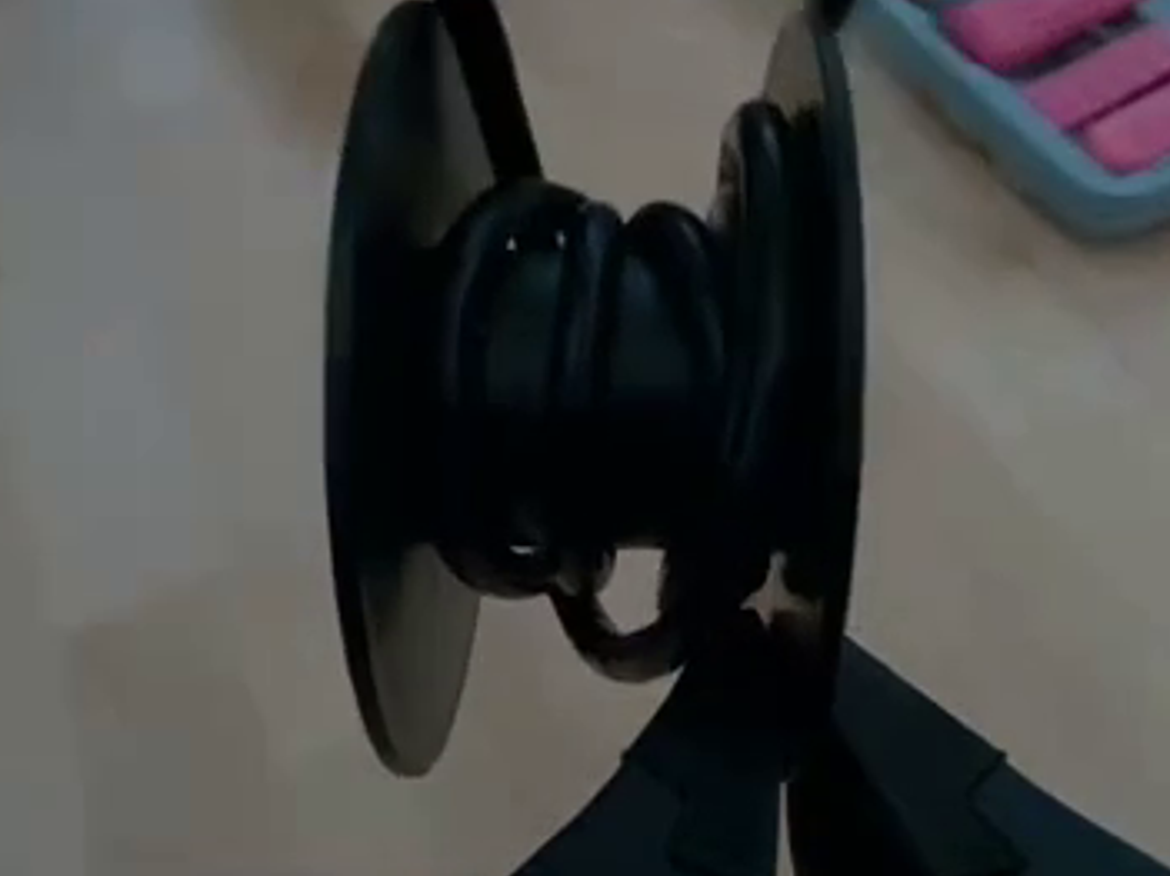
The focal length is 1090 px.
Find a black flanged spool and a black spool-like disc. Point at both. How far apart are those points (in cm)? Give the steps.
Black flanged spool: at (598, 371), depth ≈ 9.9 cm
Black spool-like disc: at (398, 627), depth ≈ 10.1 cm
Offset across the image ≈ 3.0 cm
Depth offset = 10.1 - 9.9 = 0.2 cm
Distance = √(offset across the image² + depth offset²) = √(3.0² + 0.2²) = 3.0 cm
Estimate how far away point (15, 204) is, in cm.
33.9
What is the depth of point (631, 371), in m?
0.099
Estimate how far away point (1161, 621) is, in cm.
23.0
